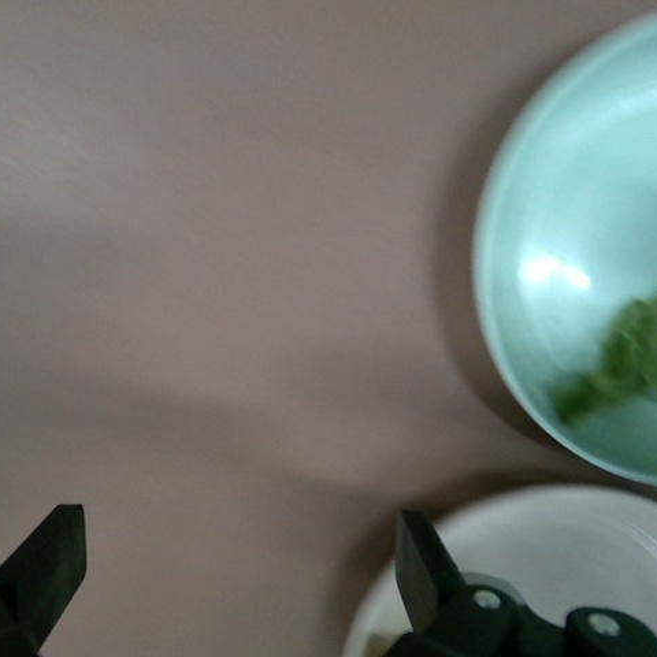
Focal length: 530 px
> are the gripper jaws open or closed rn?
open, spread apart
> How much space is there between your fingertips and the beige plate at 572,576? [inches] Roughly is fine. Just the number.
7
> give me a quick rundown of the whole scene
Two round dishes sit on a plain pinkish-brown surface at the right side, a mint green one with something leafy green in it and a white one below. Black gripper fingers poke in from the bottom edge. The left and middle of the surface are clear apart from soft shadows.
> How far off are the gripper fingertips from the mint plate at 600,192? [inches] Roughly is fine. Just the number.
8
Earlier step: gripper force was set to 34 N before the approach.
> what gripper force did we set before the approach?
The gripper force was set to 34 N.
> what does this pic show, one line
A wrist-camera view of a mint dish holding a green leafy item and a white dish on a pinkish-brown surface, with black gripper fingers at the bottom.
